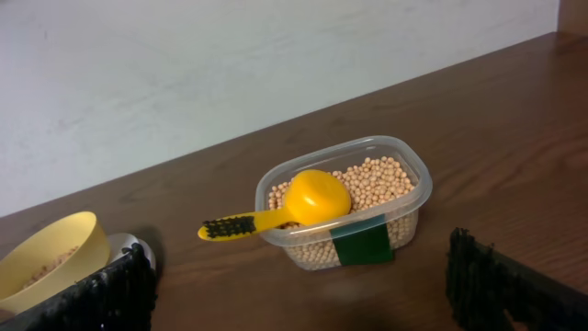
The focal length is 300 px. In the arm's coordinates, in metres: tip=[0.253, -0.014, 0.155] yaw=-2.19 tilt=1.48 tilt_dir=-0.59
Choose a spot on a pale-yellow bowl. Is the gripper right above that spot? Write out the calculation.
Pale-yellow bowl: pixel (76, 231)
Spot straight below the gripper: below the picture
Error right in the picture ≈ -0.311 m
Error up in the picture ≈ 0.211 m
Picture right, in the arm's axes = (cos(yaw), sin(yaw)) = (cos(-2.19), sin(-2.19)) = (-0.580, -0.814)
Picture up, in the arm's axes = (-sin(yaw), cos(yaw)) = (0.814, -0.580)
Move = error right × picture right + error up × picture up = -0.311 × (-0.580, -0.814) + 0.211 × (0.814, -0.580) = (0.352, 0.131) m
Goal = tip + move = (0.253, -0.014) + (0.352, 0.131) = (0.605, 0.117) m
Length of the move = √(0.352² + 0.131²) = 0.376 m
Lined up (within 0.02 m)? 0.376 ≥ 0.02, so no
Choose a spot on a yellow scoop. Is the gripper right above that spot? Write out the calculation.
Yellow scoop: pixel (317, 199)
Spot straight below the gripper: below the picture
Error right in the picture ≈ -0.004 m
Error up in the picture ≈ 0.153 m
Picture right, in the arm's axes = (cos(yaw), sin(yaw)) = (cos(-2.19), sin(-2.19)) = (-0.580, -0.814)
Picture up, in the arm's axes = (-sin(yaw), cos(yaw)) = (0.814, -0.580)
Move = error right × picture right + error up × picture up = -0.004 × (-0.580, -0.814) + 0.153 × (0.814, -0.580) = (0.127, -0.085) m
Goal = tip + move = (0.253, -0.014) + (0.127, -0.085) = (0.380, -0.099) m
Length of the move = √(0.127² + (-0.085)²) = 0.153 m
Lined up (within 0.02 m)? 0.153 ≥ 0.02, so no
